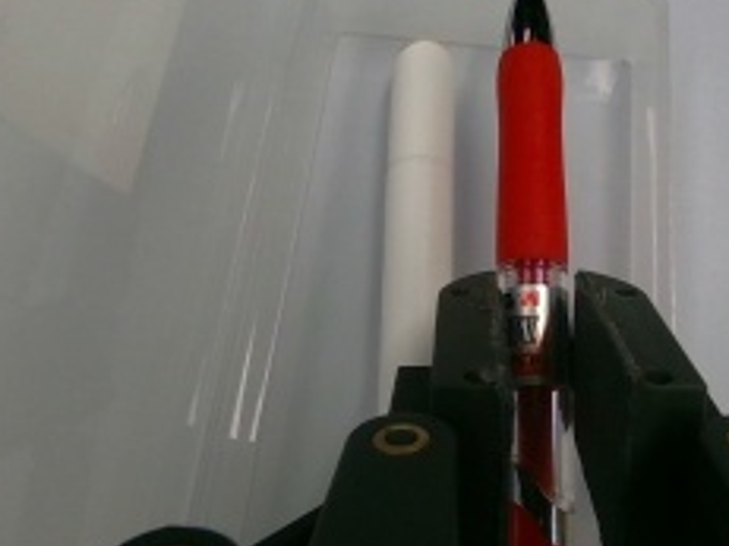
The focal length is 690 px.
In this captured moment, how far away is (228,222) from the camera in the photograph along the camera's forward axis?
0.144 meters

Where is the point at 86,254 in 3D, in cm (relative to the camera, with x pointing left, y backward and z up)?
(5.4, -14.6, 0.4)

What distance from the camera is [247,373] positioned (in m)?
0.133

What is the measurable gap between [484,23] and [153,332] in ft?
0.310

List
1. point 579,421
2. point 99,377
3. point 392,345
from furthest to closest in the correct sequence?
point 99,377, point 392,345, point 579,421

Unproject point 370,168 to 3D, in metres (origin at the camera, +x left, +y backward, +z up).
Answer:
(-0.002, -0.146, 0.022)

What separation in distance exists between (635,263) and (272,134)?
80 millimetres

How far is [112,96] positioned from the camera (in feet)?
0.354

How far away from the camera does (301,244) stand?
0.462 ft

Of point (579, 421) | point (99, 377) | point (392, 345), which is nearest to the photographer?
point (579, 421)

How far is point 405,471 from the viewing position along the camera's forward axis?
65 millimetres

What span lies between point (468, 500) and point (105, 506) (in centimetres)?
8.0

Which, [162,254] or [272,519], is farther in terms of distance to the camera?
[162,254]

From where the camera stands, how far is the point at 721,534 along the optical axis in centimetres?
5.9

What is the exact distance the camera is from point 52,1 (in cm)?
10.0

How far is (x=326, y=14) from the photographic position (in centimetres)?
15.7

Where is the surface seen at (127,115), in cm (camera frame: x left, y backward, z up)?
(3.5, -11.0, 2.4)

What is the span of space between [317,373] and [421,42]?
7.0 centimetres

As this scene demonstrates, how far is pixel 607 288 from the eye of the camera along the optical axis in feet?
0.291

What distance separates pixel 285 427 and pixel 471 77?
84 mm

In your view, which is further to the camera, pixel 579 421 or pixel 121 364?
pixel 121 364

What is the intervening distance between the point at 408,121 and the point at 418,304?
0.038 meters

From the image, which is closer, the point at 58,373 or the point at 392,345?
the point at 392,345
